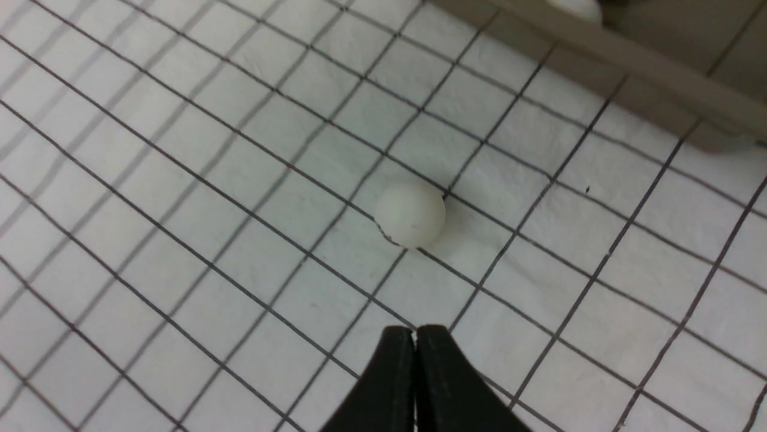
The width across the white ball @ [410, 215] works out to 4.4 cm.
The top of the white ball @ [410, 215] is 2.7 cm above the floor.
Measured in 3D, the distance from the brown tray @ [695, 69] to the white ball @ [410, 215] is 21.7 cm.
